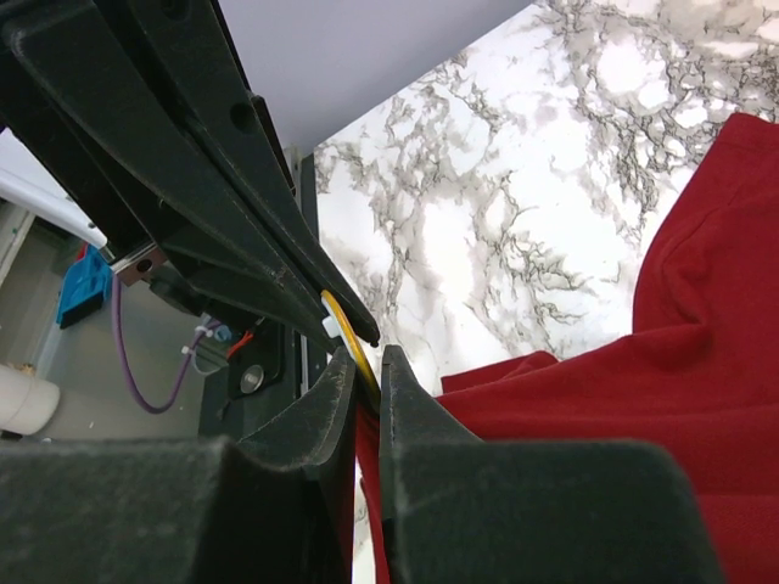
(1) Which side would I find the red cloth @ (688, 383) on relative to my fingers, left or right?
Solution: right
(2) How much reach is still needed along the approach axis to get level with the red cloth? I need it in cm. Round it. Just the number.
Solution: 5
